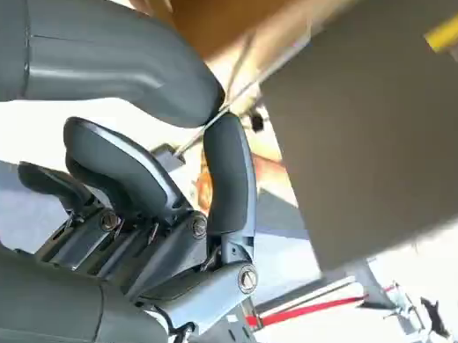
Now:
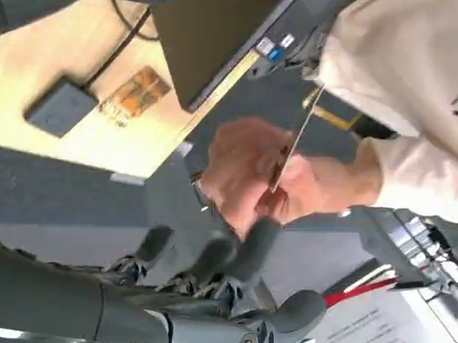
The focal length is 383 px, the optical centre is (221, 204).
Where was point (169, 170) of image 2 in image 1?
hidden
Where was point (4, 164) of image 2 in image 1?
hidden
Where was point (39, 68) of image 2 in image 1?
[149, 134]
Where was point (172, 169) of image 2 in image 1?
hidden
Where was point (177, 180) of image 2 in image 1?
hidden
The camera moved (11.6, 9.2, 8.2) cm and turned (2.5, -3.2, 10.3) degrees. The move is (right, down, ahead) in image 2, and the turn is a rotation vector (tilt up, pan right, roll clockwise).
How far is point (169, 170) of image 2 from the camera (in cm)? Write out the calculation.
Same point in image 1: hidden, so can't triangulate
Depth by eye ≈ 174.9 cm
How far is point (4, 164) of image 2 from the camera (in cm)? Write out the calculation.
Same point in image 1: hidden, so can't triangulate
Depth by eye ≈ 140.8 cm
